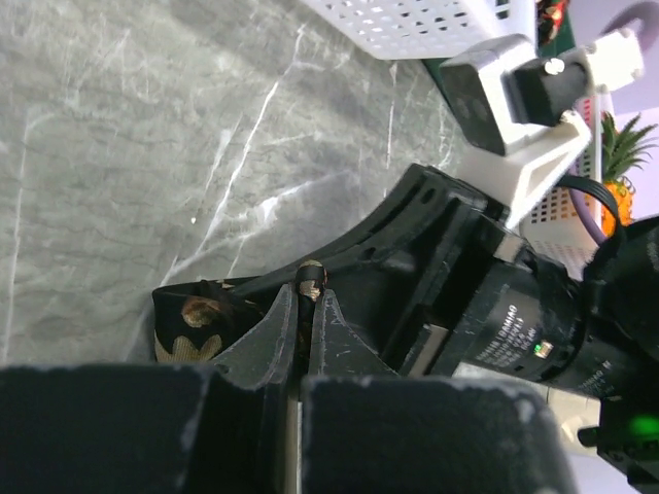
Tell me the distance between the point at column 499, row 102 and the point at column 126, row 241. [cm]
16 cm.
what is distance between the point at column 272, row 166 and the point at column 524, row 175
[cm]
13 cm.
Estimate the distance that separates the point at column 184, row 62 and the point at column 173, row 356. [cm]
13 cm.
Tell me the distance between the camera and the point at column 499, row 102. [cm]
15 cm.
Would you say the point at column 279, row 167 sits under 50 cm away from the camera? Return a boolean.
True
